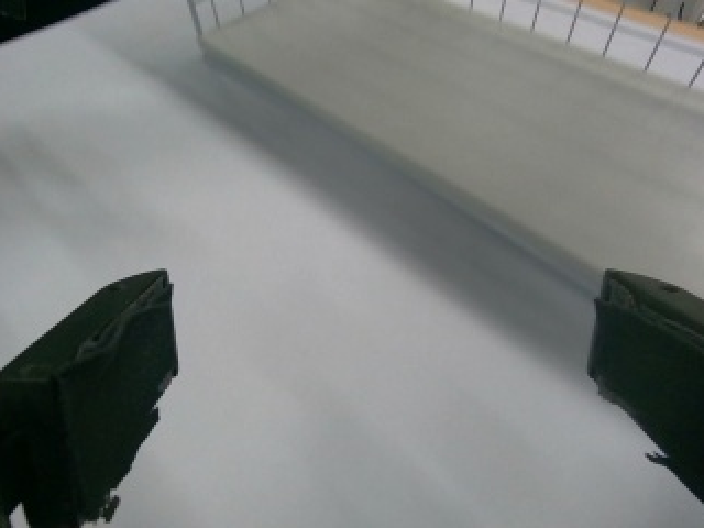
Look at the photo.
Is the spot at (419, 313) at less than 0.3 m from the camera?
yes
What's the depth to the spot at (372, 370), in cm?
20.1 cm
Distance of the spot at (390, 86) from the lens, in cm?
29.5 cm
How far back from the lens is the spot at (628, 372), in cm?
8.4 cm
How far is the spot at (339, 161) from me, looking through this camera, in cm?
28.0 cm
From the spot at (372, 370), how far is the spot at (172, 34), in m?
0.332 m
